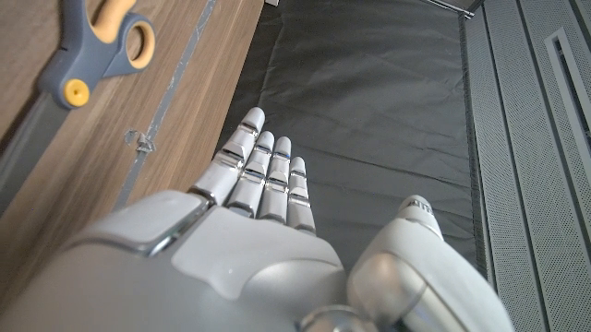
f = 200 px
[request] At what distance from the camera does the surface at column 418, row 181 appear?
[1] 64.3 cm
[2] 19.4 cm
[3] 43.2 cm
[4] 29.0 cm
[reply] 1
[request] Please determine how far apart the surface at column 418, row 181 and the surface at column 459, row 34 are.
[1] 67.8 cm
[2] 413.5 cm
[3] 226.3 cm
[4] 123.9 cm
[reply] 1
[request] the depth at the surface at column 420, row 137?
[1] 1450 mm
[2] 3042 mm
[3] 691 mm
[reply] 3
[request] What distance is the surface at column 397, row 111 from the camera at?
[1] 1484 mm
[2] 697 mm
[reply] 2
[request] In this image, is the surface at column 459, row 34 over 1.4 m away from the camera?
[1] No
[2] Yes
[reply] 1
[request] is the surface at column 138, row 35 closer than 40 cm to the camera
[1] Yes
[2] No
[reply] 1
